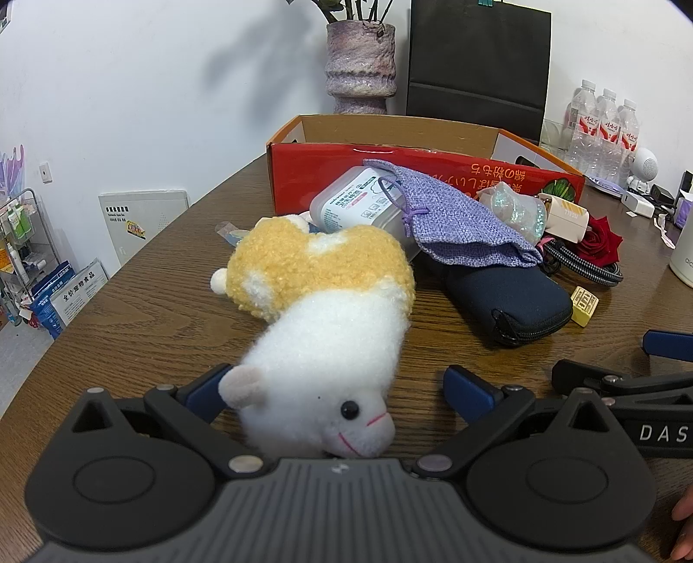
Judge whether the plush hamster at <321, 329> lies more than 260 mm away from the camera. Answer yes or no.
No
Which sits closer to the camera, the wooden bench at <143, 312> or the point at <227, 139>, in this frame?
The wooden bench at <143, 312>
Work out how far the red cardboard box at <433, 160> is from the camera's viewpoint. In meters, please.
0.262 m
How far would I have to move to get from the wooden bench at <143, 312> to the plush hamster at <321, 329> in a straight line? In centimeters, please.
15.2 cm
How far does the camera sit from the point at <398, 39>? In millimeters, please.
500 mm
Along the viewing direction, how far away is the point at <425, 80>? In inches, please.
18.3 in
